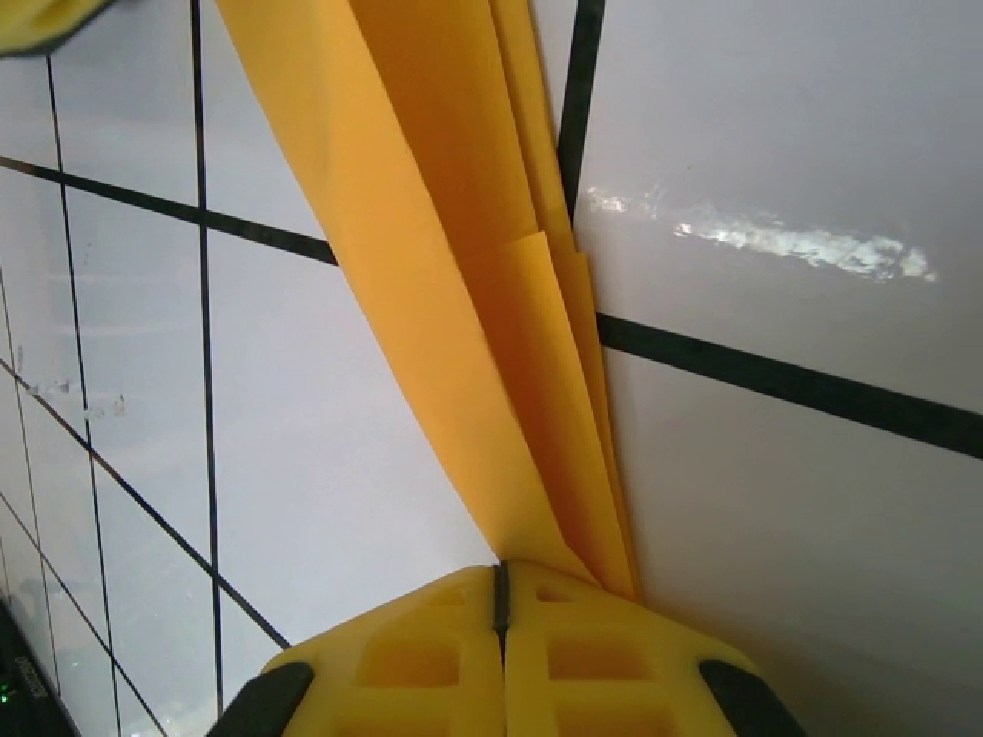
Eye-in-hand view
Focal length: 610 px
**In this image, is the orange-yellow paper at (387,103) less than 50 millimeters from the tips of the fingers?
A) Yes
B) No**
B)

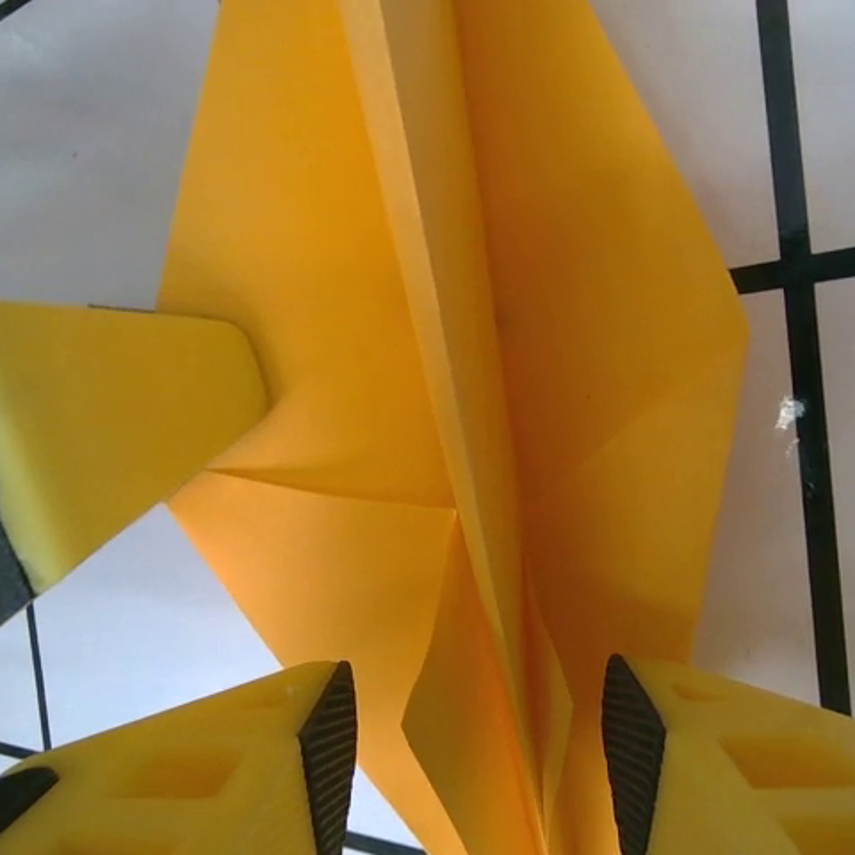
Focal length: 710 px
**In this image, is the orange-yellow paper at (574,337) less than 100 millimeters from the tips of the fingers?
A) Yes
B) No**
A)

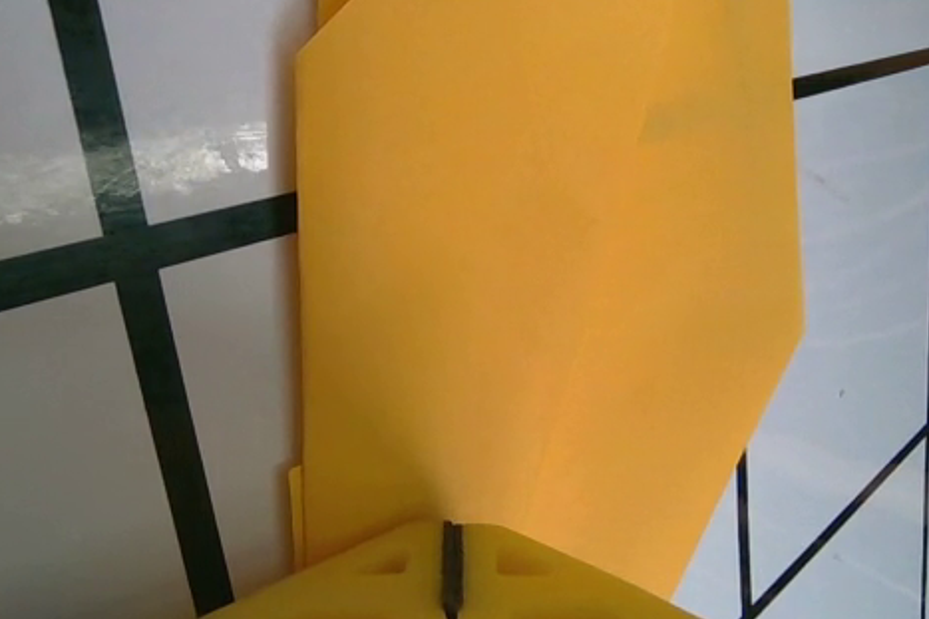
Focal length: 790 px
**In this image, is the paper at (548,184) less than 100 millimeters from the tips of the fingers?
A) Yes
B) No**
A)

